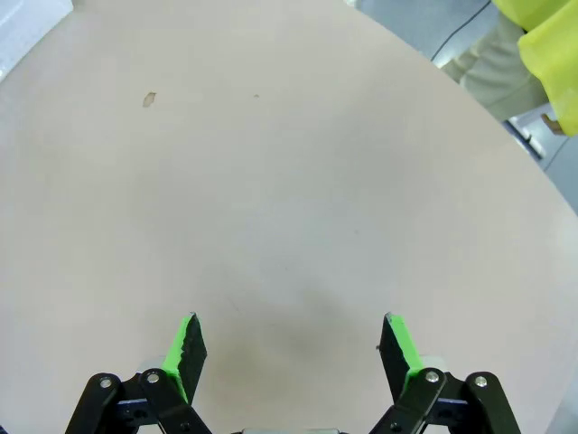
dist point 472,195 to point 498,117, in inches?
I get 19.5 in.

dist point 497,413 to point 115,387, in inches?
I get 4.4 in.

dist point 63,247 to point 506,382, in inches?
I get 17.3 in.

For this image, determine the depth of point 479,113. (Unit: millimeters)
Somewhere near 312 mm.

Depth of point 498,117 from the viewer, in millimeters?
Depth: 616 mm.

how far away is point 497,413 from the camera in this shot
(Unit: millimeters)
It's about 68 mm away.

